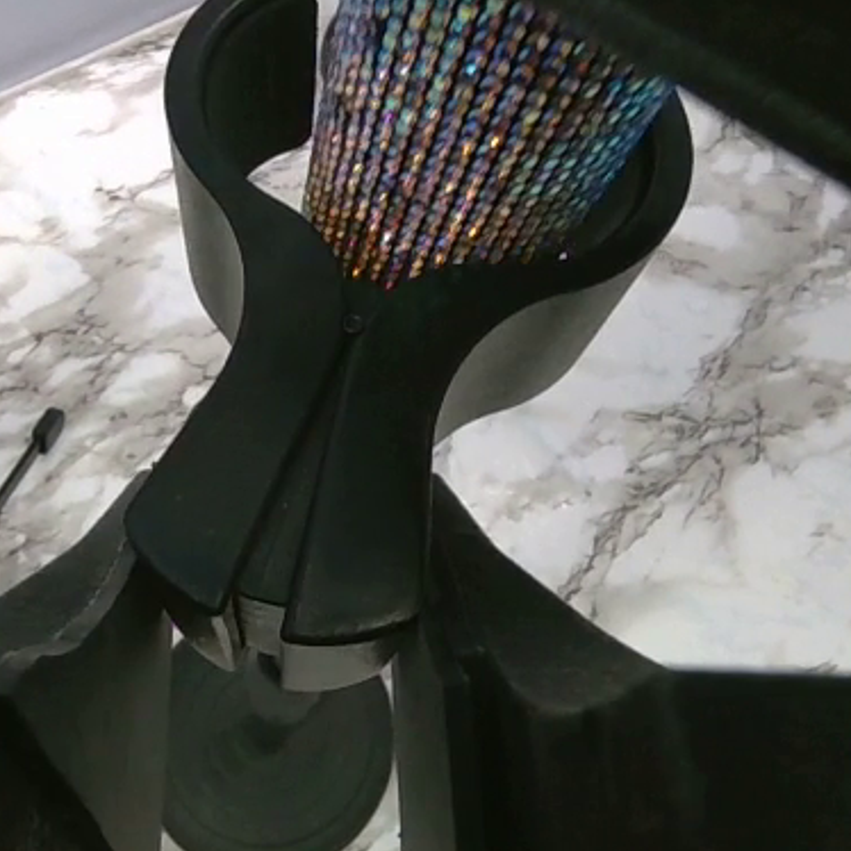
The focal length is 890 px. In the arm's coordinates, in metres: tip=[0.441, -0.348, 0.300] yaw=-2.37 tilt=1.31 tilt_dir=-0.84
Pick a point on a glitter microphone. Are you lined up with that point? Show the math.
Glitter microphone: at (478, 124)
Going straight down, the gripper lands at: (302, 496)
Gap right in the picture ≈ 0.013 m
Gap up in the picture ≈ 0.019 m
Picture right, in the arm's axes = (cos(yaw), sin(yaw)) = (cos(-2.37), sin(-2.37)) = (-0.717, -0.697)
Picture up, in the arm's axes = (-sin(yaw), cos(yaw)) = (0.697, -0.717)
Move = gap right × picture right + gap up × picture up = 0.013 × (-0.717, -0.697) + 0.019 × (0.697, -0.717) = (0.004, -0.023) m
New position = tip + move = (0.441, -0.348) + (0.004, -0.023) = (0.445, -0.371) m
Distance to move = √(0.004² + (-0.023)²) = 0.023 m
Lined up (within 0.02 m)? 0.023 ≥ 0.02, so no
